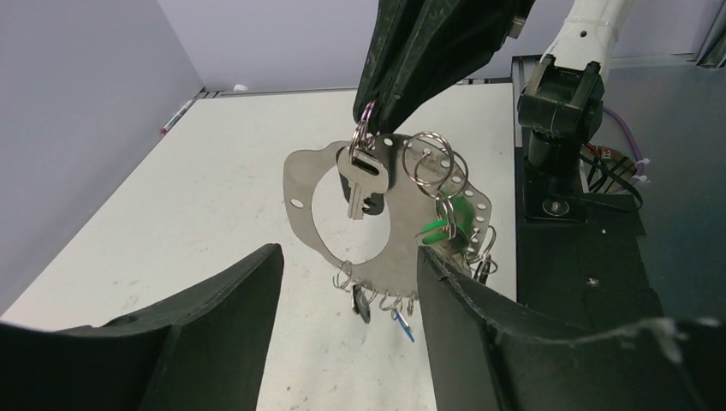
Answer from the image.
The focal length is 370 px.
> Estimate depth: the point at (186, 306). (Unit: centimeters)
8.3 centimetres
> Not the pixel distance, the real one: how far is the point at (479, 300) from the point at (538, 179)? (Unit: centimeters)
45.9 centimetres
> So how far is the point at (469, 318) from the point at (544, 122)? (Unit: centimeters)
40.6 centimetres
